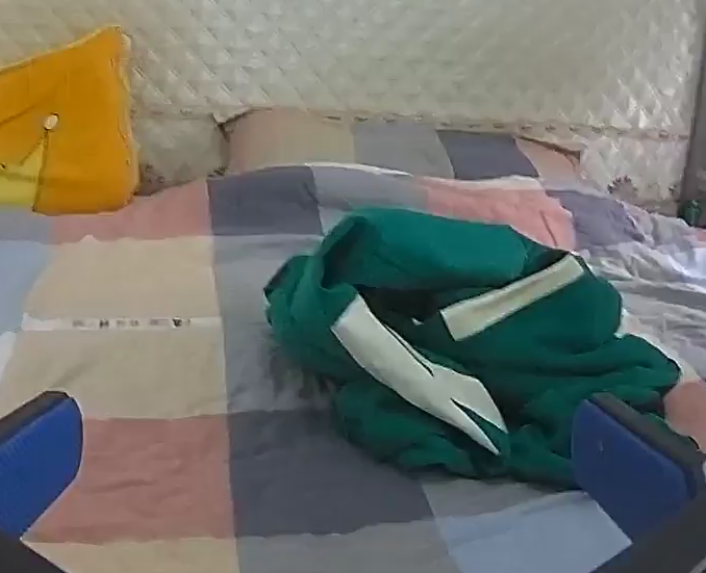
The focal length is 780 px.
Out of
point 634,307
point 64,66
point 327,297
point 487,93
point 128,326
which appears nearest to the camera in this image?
point 327,297

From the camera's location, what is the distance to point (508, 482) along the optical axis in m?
0.685

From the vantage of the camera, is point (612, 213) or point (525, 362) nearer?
point (525, 362)

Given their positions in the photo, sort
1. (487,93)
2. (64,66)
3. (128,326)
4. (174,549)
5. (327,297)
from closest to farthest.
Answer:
(174,549), (327,297), (128,326), (64,66), (487,93)

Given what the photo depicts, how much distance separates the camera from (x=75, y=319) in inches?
36.08

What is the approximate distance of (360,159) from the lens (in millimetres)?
1373

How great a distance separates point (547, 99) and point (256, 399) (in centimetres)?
104.9

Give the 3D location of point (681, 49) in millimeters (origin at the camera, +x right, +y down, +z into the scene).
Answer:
(734, -514, 1592)

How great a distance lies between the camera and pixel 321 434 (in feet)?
2.423

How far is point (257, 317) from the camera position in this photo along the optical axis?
0.970m

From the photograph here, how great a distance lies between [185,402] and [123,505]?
0.576 feet

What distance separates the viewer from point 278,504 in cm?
63.7

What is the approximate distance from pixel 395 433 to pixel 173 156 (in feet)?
3.144

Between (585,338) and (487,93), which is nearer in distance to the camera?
(585,338)

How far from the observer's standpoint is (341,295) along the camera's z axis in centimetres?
70.1

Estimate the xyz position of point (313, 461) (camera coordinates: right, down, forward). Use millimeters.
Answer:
(-34, 157, 696)

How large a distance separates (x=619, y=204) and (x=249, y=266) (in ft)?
2.287

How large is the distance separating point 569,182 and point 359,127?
409mm

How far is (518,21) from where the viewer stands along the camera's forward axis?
1.512m

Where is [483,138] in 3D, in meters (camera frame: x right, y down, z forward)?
(0.257, -0.288, 1.522)

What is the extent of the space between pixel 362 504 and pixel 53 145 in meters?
0.942

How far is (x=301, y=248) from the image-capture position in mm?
1166

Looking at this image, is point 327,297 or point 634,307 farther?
point 634,307
